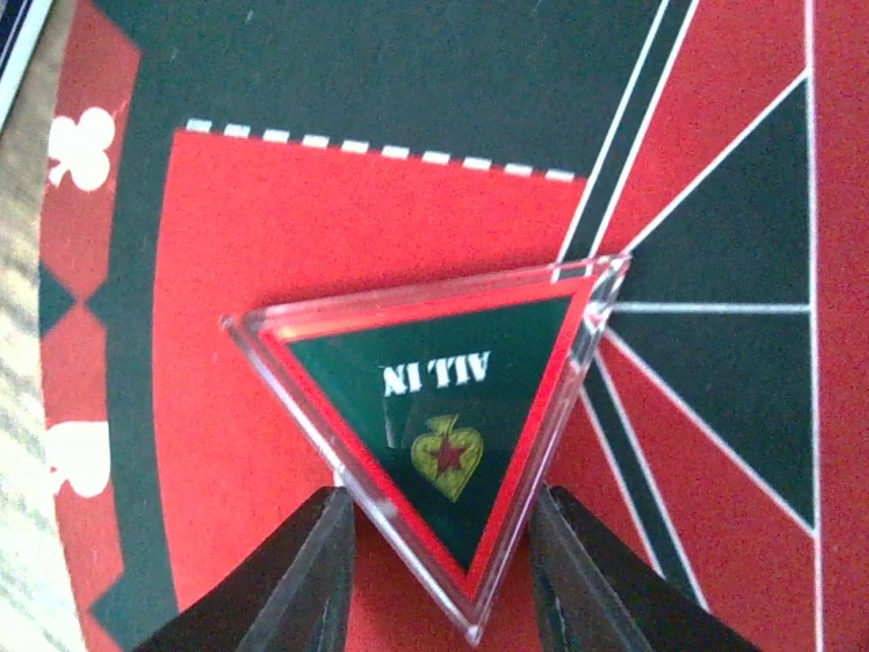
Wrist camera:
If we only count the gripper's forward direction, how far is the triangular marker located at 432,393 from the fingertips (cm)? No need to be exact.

That'd be 1 cm.

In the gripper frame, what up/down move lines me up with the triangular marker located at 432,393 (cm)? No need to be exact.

It's 2 cm up.

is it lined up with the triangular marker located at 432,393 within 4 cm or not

Yep

